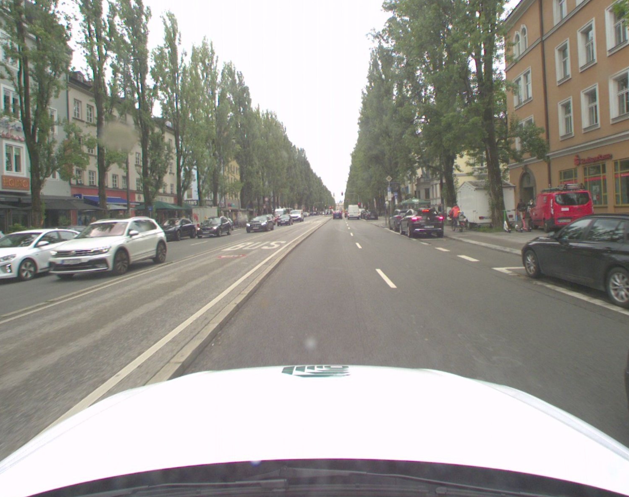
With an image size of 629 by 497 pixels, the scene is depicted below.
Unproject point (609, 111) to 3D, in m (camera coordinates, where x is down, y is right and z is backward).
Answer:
(-7.58, 16.45, -22.40)

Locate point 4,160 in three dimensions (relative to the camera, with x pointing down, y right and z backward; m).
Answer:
(-5.81, -20.83, -26.76)

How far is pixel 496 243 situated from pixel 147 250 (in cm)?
1306

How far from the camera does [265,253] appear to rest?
14.5m

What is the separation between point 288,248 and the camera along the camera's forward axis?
53.9 ft

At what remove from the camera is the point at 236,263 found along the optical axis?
38.8 ft

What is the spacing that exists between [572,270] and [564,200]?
13472 millimetres

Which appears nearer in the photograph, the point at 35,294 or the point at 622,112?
the point at 35,294

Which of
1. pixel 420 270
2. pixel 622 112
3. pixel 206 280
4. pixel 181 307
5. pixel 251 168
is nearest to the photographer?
pixel 181 307

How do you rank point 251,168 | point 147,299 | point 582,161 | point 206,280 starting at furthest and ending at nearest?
point 251,168, point 582,161, point 206,280, point 147,299

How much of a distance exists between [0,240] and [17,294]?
4.67 metres

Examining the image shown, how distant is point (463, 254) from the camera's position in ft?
44.6

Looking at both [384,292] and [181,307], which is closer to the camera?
[181,307]

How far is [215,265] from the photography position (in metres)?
11.5

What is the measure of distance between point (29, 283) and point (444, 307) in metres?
10.7

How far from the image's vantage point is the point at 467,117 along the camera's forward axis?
80.5ft

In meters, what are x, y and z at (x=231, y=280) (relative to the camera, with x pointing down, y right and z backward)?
(0.67, -1.77, -8.77)

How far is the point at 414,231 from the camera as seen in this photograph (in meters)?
21.9

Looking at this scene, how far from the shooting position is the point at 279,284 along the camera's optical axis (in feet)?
29.0

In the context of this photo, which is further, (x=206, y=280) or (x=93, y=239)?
(x=93, y=239)

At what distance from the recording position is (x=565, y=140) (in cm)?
2704

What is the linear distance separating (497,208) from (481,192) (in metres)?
1.63

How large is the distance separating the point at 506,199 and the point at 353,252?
14.3m
